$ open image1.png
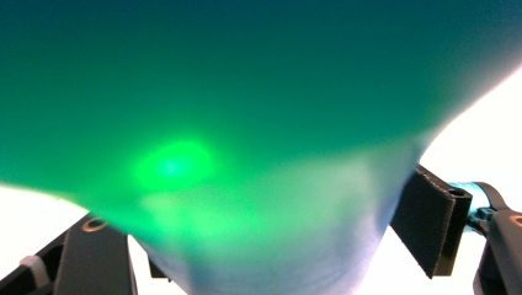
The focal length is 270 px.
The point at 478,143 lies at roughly 18.3 cm from the camera.
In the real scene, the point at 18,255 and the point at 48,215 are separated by 2.6 cm, point to point.
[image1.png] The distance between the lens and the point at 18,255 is 16.5 cm.
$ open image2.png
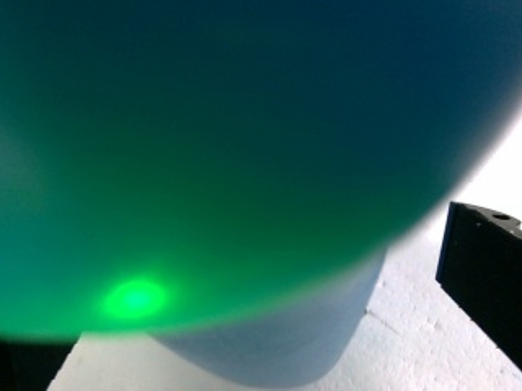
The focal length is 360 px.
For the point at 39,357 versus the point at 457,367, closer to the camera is the point at 39,357.
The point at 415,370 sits 14.4 cm from the camera.
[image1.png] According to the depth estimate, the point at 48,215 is 18.0 cm from the camera.
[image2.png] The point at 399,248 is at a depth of 16.7 cm.
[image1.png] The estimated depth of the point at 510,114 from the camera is 19.6 cm.
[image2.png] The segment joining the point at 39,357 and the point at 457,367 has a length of 14.7 cm.
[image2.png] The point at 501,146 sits 18.7 cm from the camera.
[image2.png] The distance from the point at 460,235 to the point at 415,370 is 8.2 cm.
